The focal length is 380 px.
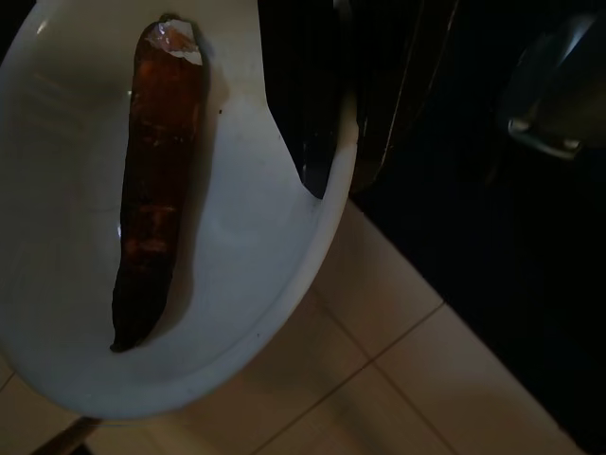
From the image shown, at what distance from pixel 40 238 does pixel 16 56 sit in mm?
77

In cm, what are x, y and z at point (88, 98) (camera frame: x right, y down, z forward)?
(-8.7, -5.6, 15.0)

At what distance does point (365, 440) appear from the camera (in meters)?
0.781

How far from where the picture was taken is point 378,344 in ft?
2.448

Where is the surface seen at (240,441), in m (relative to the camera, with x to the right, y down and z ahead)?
(-0.145, 0.467, 0.862)

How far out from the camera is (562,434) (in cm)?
63.7

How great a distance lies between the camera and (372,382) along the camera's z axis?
76.1 cm

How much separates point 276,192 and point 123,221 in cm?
6.5

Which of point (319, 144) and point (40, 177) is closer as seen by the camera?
point (319, 144)

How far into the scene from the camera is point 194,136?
0.143 metres

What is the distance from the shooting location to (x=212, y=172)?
5.36 inches

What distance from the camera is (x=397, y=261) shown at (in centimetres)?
71.1

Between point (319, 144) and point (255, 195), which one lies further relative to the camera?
point (255, 195)

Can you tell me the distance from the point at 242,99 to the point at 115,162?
2.16 inches

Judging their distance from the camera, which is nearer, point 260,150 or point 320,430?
point 260,150

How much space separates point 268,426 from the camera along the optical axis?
2.783ft

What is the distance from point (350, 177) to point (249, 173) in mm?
58
